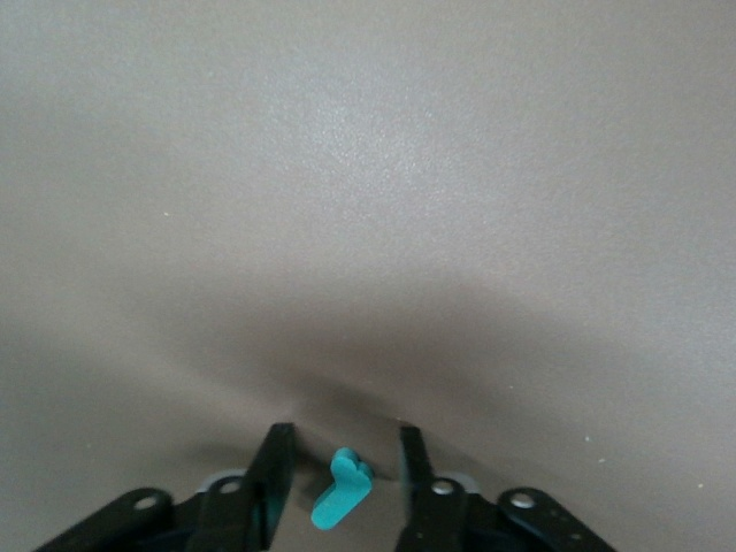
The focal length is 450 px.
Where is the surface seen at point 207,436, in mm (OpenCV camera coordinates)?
(-58, 55, 156)

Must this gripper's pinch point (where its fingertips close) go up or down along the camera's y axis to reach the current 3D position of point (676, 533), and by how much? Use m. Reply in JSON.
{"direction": "down", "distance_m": 0.023}

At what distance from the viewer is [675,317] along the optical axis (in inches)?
5.72

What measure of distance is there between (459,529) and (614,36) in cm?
15.0

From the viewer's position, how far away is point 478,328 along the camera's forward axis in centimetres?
14.9

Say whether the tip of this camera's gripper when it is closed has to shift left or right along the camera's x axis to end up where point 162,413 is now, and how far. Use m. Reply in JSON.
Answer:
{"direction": "left", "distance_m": 0.063}

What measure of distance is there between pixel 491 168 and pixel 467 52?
0.125ft

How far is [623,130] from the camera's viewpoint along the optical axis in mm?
142

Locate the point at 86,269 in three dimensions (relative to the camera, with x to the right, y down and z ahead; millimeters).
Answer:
(-99, -4, 154)

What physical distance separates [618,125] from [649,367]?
8.0cm

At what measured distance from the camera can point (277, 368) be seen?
0.503ft

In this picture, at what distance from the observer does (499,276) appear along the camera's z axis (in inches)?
5.80

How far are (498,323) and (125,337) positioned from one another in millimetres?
129

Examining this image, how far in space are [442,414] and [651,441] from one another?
7.1 cm

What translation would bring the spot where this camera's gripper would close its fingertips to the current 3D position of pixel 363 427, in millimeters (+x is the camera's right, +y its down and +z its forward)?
(8, -12, -11)

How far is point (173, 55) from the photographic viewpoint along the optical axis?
5.81 inches

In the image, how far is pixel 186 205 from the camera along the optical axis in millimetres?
151

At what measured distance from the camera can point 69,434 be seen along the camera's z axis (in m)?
0.159

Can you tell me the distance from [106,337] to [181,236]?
0.148 ft

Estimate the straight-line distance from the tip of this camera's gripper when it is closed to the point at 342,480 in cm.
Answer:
1.7

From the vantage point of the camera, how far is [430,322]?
15.0 cm

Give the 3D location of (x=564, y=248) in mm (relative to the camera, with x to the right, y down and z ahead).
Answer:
(63, -11, 145)
